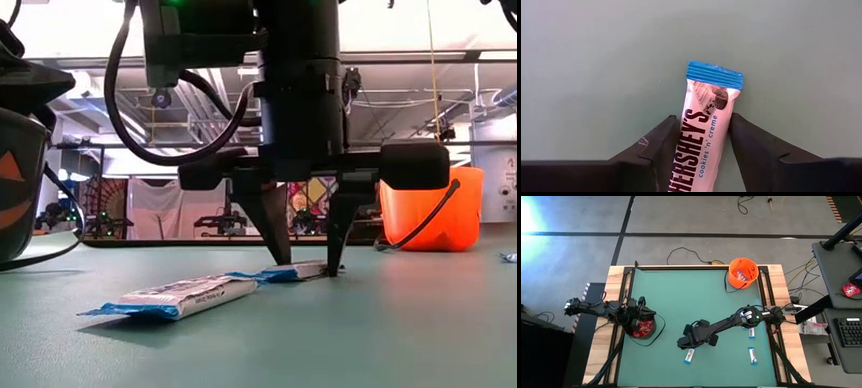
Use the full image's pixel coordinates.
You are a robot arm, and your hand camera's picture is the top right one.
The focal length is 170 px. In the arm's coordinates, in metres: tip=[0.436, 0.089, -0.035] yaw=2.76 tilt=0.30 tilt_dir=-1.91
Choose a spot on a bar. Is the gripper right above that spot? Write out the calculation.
Bar: at (704, 135)
Going straight down, the gripper lands at: (707, 125)
Offset right in the image ≈ -0.003 m
Offset up in the image ≈ -0.001 m
Image right, in the arm's axes = (cos(yaw), sin(yaw)) = (cos(2.76), sin(2.76)) = (-0.928, 0.372)
Image up, in the arm's axes = (-sin(yaw), cos(yaw)) = (-0.372, -0.928)
Move = offset right × image right + offset up × image up = -0.003 × (-0.928, 0.372) + (-0.001) × (-0.372, -0.928) = (0.003, 0.000) m
Goal = tip + move = (0.436, 0.089) + (0.003, 0.000) = (0.439, 0.089) m
Distance to move = √(0.003² + 0.000²) = 0.003 m
Lined up (within 0.02 m)? 0.003 < 0.02, so yes
